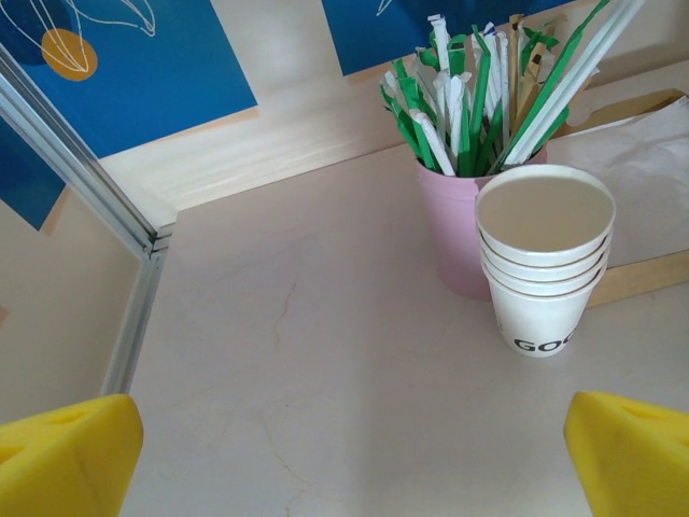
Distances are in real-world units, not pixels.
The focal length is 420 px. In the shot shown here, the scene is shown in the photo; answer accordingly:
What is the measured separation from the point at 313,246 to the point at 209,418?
23.7 cm

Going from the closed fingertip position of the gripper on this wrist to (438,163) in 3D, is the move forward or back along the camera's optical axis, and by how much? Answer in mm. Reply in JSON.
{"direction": "forward", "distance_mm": 240}

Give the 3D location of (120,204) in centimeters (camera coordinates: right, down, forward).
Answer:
(-34.7, -8.3, 64.9)

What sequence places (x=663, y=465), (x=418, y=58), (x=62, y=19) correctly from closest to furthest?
(x=663, y=465), (x=418, y=58), (x=62, y=19)

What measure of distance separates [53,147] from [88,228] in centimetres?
11.8

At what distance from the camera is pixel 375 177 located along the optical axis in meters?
0.609

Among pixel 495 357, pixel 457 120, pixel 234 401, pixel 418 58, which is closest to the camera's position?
pixel 457 120

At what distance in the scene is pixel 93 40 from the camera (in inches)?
19.78

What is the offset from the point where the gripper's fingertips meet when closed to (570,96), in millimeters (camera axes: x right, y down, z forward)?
(142, -138, 175)

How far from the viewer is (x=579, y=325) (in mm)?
384

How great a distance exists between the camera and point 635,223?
404 millimetres

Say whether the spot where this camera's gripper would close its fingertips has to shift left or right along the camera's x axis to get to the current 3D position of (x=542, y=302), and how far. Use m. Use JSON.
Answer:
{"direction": "right", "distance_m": 0.136}

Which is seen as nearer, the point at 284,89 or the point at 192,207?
the point at 284,89

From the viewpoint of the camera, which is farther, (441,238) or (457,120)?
(441,238)

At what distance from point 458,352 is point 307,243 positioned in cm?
24.7

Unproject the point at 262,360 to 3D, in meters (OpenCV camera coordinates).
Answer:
(-0.089, 0.110, 0.456)

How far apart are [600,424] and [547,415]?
30.0 centimetres

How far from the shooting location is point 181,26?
0.503 metres

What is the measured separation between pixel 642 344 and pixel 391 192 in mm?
334

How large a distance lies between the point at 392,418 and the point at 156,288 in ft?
1.319

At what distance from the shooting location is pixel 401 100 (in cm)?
32.4

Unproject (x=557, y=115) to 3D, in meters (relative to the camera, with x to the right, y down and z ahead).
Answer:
(0.142, -0.096, 0.282)

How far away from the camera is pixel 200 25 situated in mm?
505

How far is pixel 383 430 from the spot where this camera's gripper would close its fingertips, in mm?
303

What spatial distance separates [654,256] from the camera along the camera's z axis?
0.375 meters

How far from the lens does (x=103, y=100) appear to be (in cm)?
55.4

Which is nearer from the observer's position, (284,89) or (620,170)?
(620,170)
